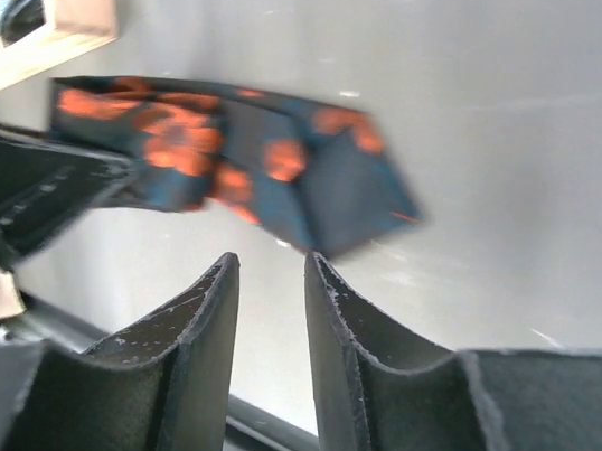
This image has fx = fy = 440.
the pale wooden compartment tray located at (72,18) along-axis distance ahead of gripper = 21.4 centimetres
the pale wooden compartment tray located at (72,18) left-right offset from the jaws = 14.2 centimetres to the left
